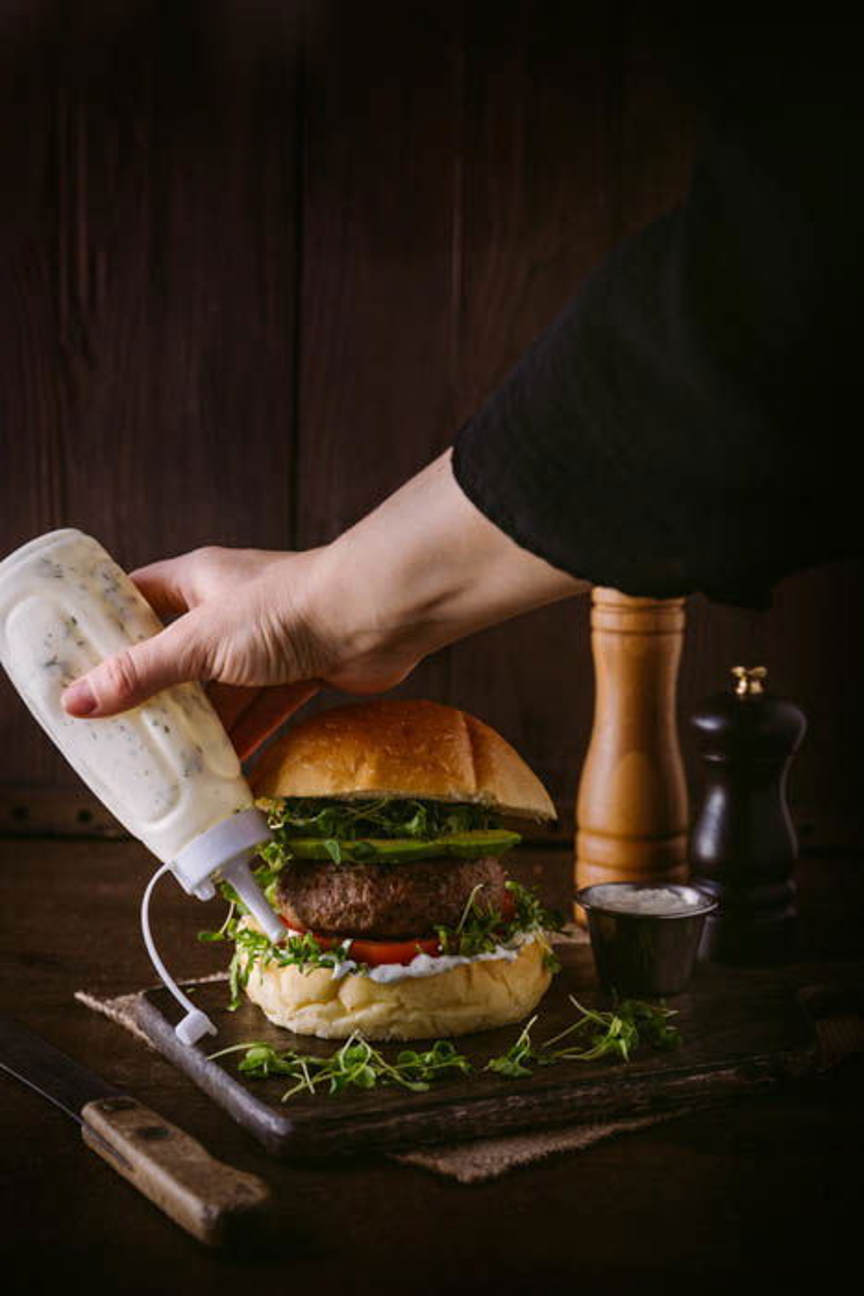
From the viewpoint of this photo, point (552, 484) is 61.9cm away.
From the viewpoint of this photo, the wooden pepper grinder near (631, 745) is 91.7cm away.
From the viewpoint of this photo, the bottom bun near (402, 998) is 74.6cm away.
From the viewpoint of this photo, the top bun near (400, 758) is 77.3cm away.
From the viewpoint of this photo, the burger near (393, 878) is 76.8cm away.
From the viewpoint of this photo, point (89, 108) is 112.3cm away.
